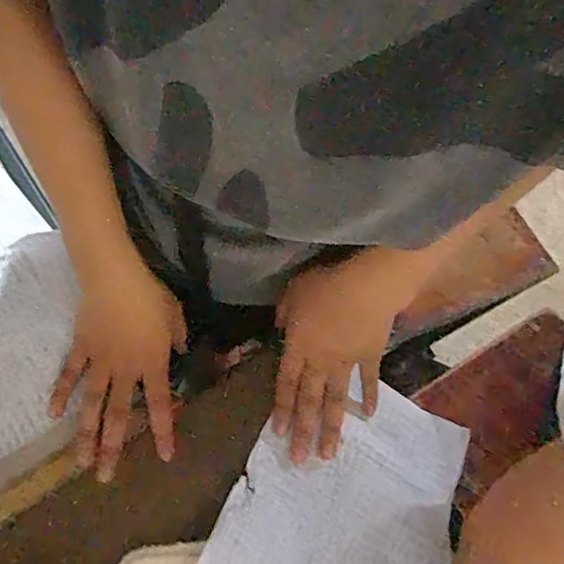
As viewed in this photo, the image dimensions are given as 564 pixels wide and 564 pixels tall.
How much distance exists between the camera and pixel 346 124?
0.313 m

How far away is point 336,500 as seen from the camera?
49.2 cm

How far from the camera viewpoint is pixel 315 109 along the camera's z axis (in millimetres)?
307

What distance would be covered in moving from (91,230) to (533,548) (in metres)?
0.427

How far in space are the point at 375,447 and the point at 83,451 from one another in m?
0.256

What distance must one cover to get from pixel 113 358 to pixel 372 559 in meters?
0.268

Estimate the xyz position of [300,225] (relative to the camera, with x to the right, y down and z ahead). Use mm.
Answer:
(10, -38, 364)

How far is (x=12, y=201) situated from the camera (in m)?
0.507

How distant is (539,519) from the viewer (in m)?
0.484

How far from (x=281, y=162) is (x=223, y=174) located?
0.041 m

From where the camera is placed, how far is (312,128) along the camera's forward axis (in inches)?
12.48

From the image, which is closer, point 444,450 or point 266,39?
point 266,39

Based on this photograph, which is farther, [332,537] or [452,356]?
[452,356]

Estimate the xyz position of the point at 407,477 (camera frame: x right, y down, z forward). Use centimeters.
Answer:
(10.6, 16.9, 52.0)

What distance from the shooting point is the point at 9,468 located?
17.78 inches

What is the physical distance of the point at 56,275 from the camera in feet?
1.644

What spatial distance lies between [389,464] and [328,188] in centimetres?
28.7

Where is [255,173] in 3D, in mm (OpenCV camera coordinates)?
(-18, -68, 341)

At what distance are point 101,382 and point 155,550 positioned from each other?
138mm

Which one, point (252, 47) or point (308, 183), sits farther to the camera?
point (308, 183)

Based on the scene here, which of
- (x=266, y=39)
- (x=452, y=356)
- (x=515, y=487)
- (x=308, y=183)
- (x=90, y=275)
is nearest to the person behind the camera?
(x=266, y=39)

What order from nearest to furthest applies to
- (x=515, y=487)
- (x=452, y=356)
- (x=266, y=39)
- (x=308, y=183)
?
(x=266, y=39), (x=308, y=183), (x=515, y=487), (x=452, y=356)

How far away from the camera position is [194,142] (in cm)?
33.9
